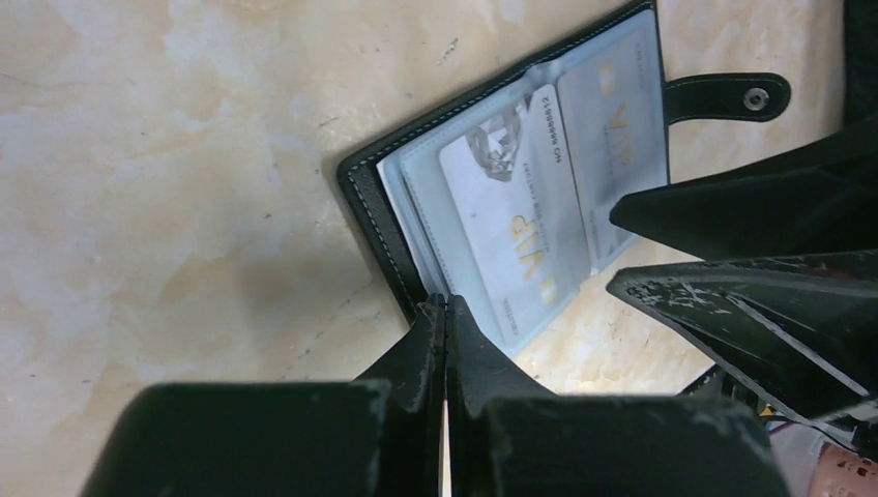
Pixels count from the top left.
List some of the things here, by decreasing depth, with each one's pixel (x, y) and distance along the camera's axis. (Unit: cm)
1. black leather card holder: [759, 97]; 19.5 cm
2. white VIP card: [610, 101]; 18.0 cm
3. white VIP card: [509, 179]; 15.6 cm

